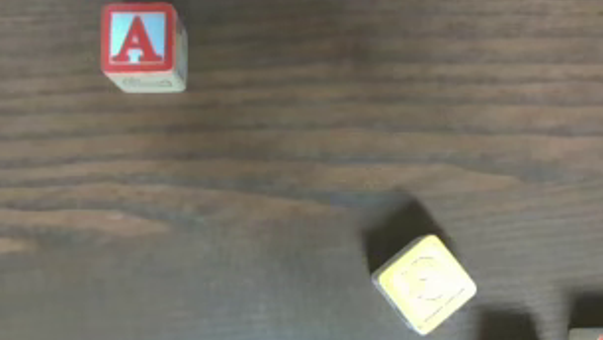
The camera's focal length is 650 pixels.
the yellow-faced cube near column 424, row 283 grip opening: 3.1 centimeters
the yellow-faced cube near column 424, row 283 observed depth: 26.0 centimeters
